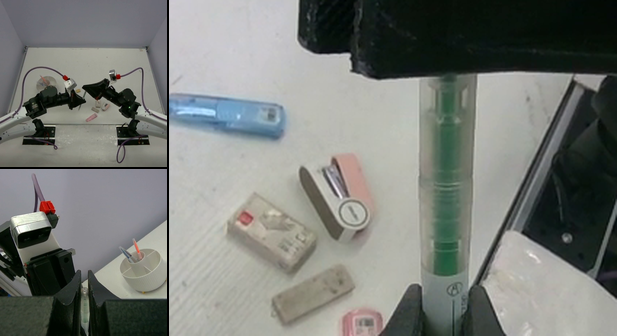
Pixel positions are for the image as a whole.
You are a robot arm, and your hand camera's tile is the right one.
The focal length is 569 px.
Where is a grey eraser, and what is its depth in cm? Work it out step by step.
Position in the image: (312, 297)
Endpoints: (274, 313), (349, 275)
Span in the image = √((349 - 274)² + (313 - 275)²) = 84 px
Physical span ≈ 5.7 cm
Distance from the camera = focal length × physical span / span in the image = 569 × 5.7 / 84 = 38.6 cm
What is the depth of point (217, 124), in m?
0.414
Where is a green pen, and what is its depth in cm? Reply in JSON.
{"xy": [444, 186], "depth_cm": 10.8}
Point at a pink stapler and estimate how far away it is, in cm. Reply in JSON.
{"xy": [340, 194], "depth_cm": 41.2}
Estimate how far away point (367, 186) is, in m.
0.426
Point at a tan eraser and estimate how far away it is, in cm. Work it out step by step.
Position in the image: (271, 231)
Endpoints: (237, 211), (305, 256)
Span in the image = √((305 - 237)² + (256 - 211)²) = 82 px
Physical span ≈ 5.6 cm
Distance from the camera = focal length × physical span / span in the image = 569 × 5.6 / 82 = 38.9 cm
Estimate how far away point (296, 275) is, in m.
0.399
